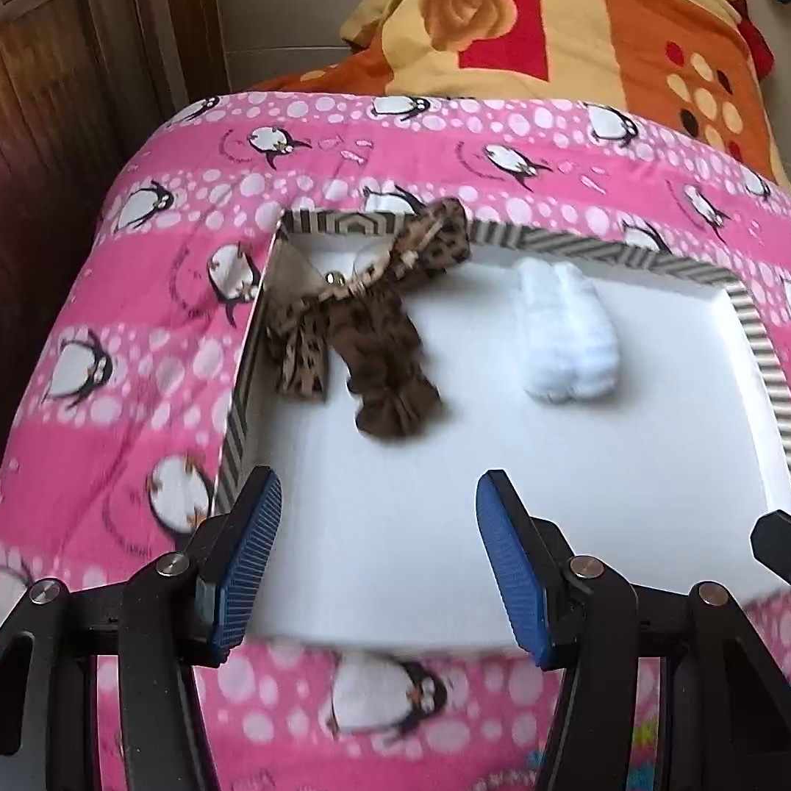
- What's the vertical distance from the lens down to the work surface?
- 20.5 cm.
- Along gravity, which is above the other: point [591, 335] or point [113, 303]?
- Point [591, 335].
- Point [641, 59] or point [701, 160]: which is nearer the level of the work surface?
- Point [701, 160].
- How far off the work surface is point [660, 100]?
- 4.8 cm.
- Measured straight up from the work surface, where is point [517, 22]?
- 7.5 cm.
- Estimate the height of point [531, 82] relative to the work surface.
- 3.4 cm.
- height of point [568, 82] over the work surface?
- 4.1 cm.
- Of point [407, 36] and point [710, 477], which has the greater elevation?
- Point [407, 36].
